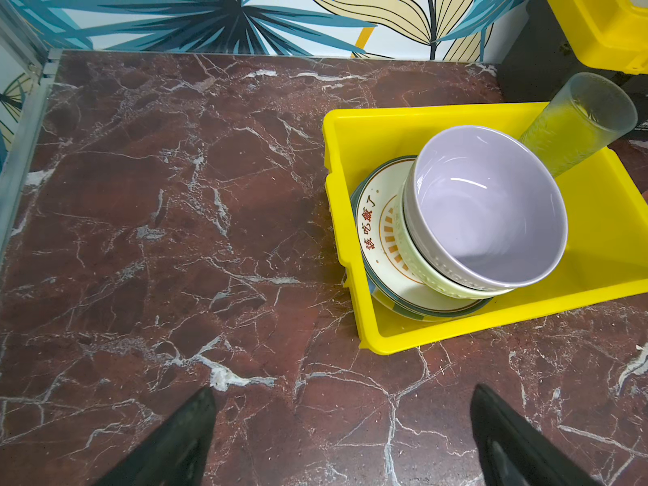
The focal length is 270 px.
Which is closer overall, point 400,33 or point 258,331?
point 258,331

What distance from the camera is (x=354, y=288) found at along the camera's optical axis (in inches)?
9.62

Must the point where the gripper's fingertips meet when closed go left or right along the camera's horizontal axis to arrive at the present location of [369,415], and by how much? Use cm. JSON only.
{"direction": "right", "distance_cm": 4.4}

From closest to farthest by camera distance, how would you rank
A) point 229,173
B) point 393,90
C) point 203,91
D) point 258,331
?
point 258,331
point 229,173
point 203,91
point 393,90

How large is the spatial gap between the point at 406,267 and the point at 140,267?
12.12 inches

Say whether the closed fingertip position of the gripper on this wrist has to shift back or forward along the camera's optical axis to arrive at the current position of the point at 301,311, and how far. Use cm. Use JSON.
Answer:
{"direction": "forward", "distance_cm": 23.1}

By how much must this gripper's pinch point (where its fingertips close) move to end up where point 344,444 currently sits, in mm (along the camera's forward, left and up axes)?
(187, -16, -143)

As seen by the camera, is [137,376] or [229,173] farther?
[229,173]

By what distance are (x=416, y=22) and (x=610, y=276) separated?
1.569 ft

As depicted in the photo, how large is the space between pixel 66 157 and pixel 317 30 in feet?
1.336

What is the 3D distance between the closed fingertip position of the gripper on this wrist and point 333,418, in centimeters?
23.0

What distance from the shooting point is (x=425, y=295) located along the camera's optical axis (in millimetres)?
299

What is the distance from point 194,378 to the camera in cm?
29.4

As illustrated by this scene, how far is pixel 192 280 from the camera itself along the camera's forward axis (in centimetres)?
32.8

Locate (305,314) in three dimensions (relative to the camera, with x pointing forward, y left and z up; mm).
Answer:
(324, 20, -79)

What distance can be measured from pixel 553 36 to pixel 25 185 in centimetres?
71.7

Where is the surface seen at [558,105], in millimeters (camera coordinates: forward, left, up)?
(292, -269, 147)

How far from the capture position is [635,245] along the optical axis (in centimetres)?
29.9

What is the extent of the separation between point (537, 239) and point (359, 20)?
43.2cm

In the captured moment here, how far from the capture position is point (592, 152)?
291 millimetres

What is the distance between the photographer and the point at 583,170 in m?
0.347

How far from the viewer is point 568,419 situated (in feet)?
0.982

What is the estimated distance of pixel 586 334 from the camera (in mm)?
338

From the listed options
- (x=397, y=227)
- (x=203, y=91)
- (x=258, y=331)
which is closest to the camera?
(x=397, y=227)

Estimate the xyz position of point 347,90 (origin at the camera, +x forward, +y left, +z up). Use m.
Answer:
(0.456, -0.041, 0.239)

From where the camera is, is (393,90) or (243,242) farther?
(393,90)

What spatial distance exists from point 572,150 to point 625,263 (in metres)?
0.150
